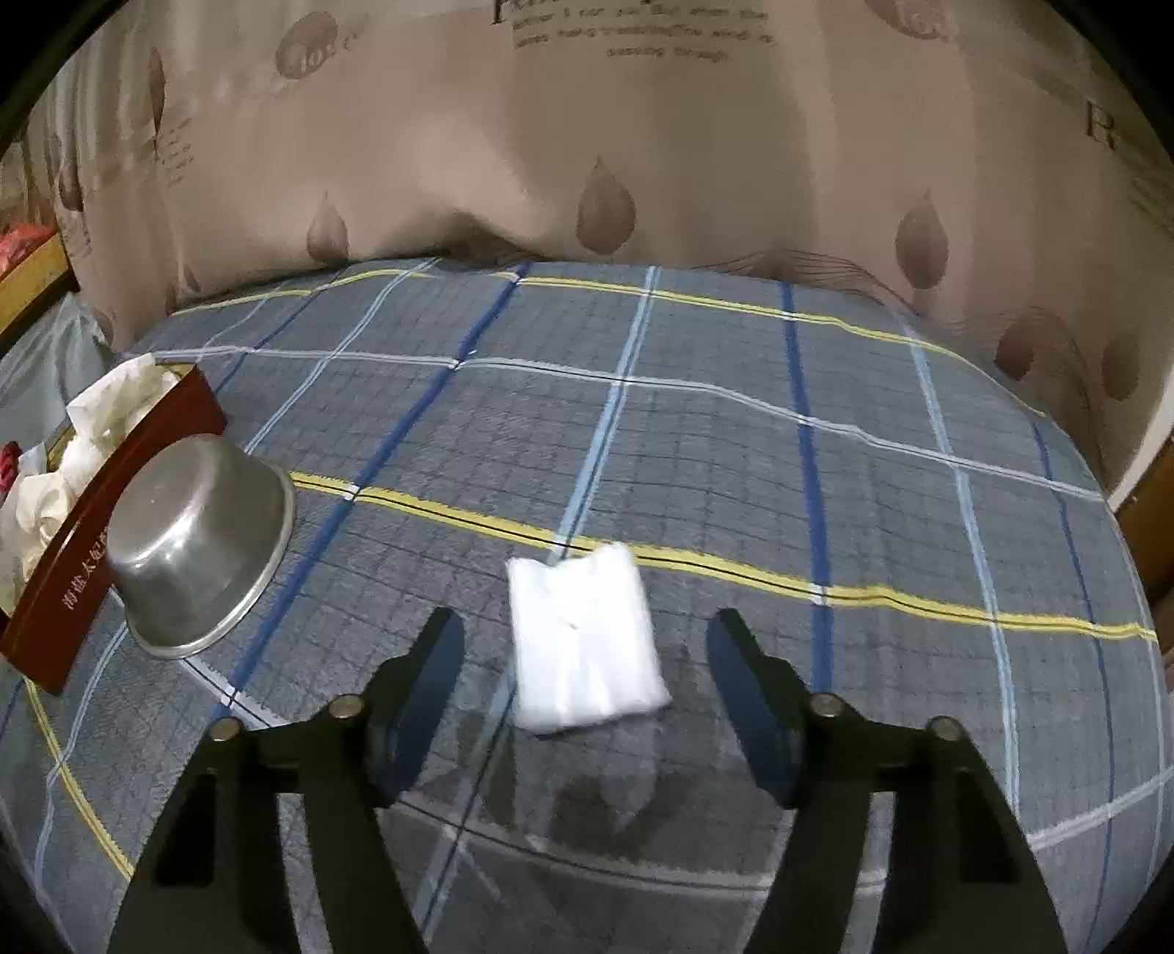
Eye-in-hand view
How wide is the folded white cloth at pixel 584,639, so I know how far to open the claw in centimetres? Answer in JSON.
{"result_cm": 4.2}
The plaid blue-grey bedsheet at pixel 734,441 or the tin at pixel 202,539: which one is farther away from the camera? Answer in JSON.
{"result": "plaid blue-grey bedsheet"}
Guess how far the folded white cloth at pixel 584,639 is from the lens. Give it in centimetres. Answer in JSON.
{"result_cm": 13.1}
